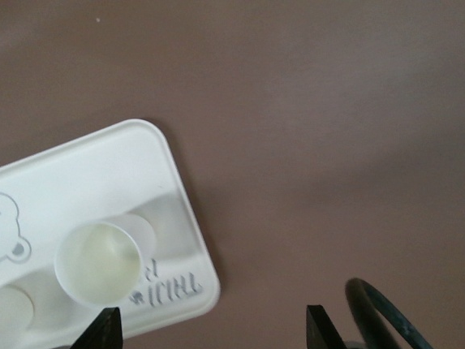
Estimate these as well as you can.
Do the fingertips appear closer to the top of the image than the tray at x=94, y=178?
no
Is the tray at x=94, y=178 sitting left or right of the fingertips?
left
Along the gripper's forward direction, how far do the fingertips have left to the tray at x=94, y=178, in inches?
7.2 in
